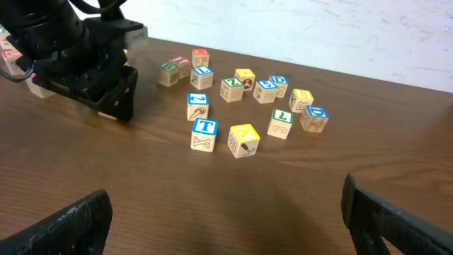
How far in front of the end effector tip, along its axis, is the cube located at (243, 137)? I need it in cm. 18.1 cm
Is the cube located at (243, 137) to the gripper's left or to its right? right
